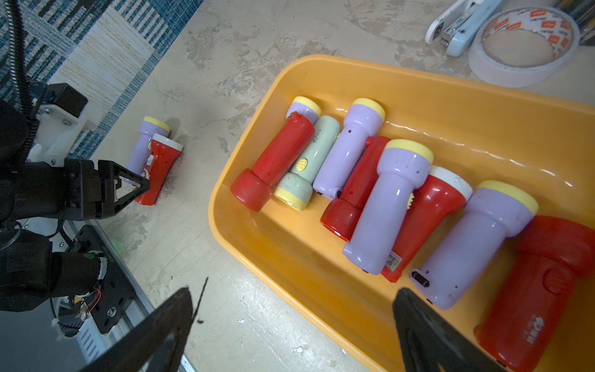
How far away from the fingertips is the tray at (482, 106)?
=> The fingertips are 24.8 centimetres from the tray at (482, 106).
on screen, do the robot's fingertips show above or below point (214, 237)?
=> In the picture, the robot's fingertips are below point (214, 237).
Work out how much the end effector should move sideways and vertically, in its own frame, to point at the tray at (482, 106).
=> To center the tray at (482, 106) on the tool axis, the gripper moves 18.5 centimetres to the right and 6.0 centimetres up.
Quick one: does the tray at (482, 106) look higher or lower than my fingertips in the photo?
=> In the photo, the tray at (482, 106) appears higher than the fingertips.
